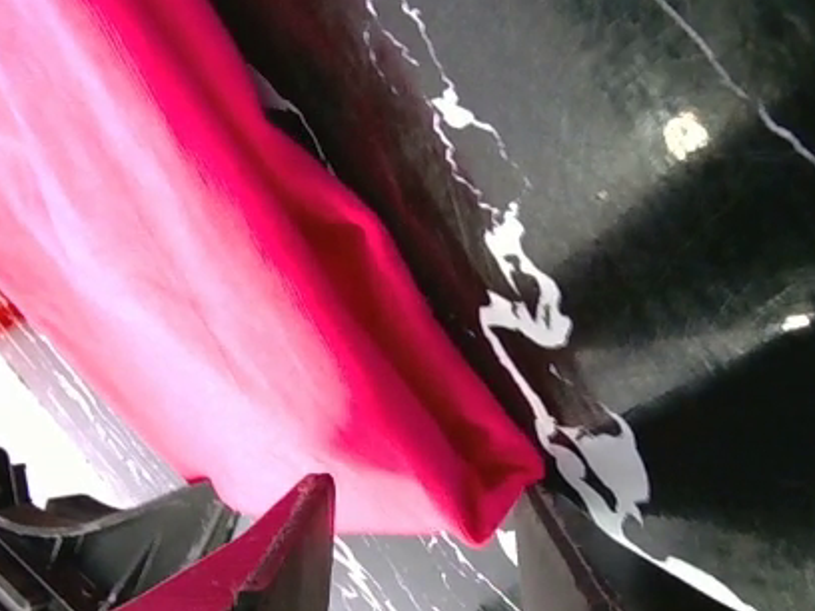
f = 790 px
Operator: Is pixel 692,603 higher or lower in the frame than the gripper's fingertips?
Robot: lower
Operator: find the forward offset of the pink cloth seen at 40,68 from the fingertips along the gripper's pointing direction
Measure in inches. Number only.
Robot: 1.8
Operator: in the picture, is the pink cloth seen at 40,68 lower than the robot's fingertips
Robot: no
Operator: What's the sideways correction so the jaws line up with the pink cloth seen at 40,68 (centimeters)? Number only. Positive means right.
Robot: -6.4
